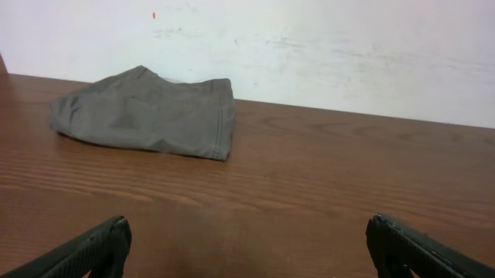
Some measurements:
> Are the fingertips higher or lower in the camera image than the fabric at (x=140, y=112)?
The fingertips are lower in the camera image.
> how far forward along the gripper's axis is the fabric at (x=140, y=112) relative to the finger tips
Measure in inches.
Something like 13.3 in.
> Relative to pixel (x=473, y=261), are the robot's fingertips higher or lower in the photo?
The robot's fingertips are higher in the photo.
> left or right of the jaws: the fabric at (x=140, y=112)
My answer: left.
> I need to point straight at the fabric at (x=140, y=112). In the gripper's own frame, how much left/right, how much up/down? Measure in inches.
It's 7.4 in to the left and 3.0 in down.
